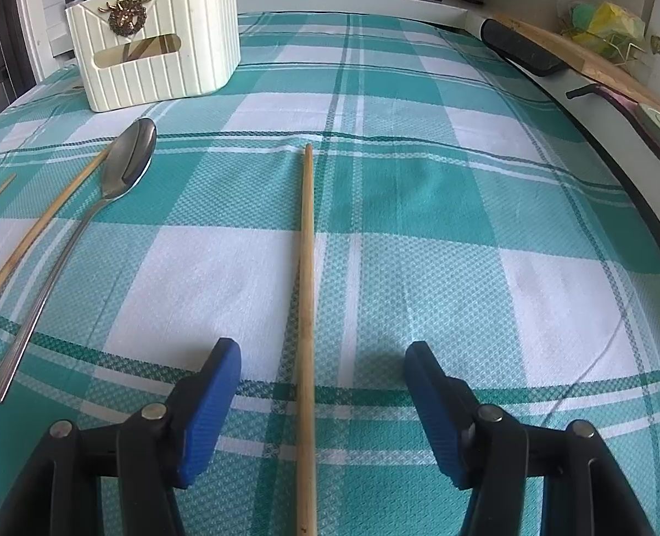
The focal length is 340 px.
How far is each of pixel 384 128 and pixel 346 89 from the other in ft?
0.257

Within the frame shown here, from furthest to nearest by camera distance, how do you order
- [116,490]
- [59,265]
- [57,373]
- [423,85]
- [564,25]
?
[564,25]
[423,85]
[59,265]
[57,373]
[116,490]

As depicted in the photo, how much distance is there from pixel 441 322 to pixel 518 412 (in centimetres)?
5.1

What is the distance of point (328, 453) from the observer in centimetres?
10.2

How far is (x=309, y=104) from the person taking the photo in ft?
0.839

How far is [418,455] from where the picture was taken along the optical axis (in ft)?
0.333

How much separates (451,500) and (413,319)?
0.075 m

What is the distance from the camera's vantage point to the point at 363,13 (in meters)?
0.543

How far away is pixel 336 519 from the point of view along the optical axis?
0.087 m

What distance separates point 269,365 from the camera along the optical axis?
4.79 inches

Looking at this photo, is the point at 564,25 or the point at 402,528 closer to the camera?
the point at 402,528

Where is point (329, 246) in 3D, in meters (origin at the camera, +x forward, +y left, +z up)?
(0.159, 0.000, 0.010)

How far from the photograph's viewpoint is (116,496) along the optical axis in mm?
81

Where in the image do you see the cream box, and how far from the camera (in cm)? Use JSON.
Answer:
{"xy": [162, 42], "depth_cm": 22.2}

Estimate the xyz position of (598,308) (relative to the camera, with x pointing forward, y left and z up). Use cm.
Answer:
(13.8, -14.5, -2.3)

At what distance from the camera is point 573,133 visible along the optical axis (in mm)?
275

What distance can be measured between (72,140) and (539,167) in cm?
40.6

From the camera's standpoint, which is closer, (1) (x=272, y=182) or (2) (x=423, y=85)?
(1) (x=272, y=182)
